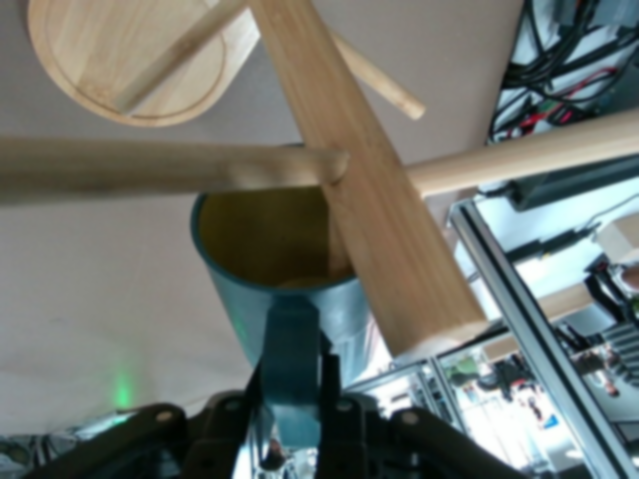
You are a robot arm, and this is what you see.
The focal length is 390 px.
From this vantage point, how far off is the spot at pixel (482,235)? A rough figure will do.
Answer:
63 cm
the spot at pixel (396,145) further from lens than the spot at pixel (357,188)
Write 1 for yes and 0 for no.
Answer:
1
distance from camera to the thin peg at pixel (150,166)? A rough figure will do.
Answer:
8 cm
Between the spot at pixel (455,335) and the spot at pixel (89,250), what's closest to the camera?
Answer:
the spot at pixel (455,335)
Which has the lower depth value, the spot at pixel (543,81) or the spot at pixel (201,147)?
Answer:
the spot at pixel (201,147)
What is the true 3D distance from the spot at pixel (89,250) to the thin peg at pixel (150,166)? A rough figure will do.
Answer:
47 cm
